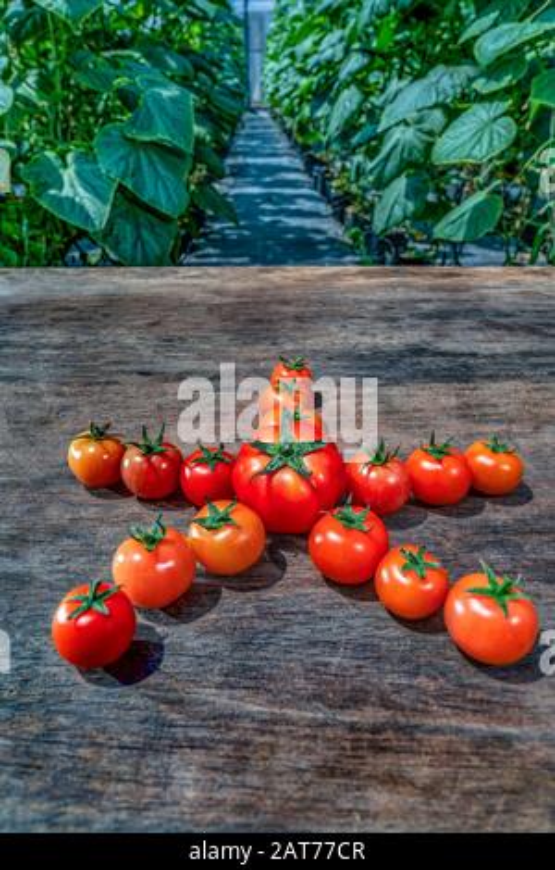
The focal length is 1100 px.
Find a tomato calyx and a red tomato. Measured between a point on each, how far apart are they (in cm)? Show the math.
Tomato calyx: at (289, 454), depth: about 64.6 cm
Red tomato: at (289, 482), depth: about 62.8 cm
Offset in the image plane: about 1.6 cm
Depth offset = 64.6 - 62.8 = 1.8 cm
Distance = sqrt(offset in the image plane^2 + depth offset^2) = sqrt(1.6^2 + 1.8^2) = 2.4 cm
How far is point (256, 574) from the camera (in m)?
0.62
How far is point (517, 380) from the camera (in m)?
0.83
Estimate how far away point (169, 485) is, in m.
0.67
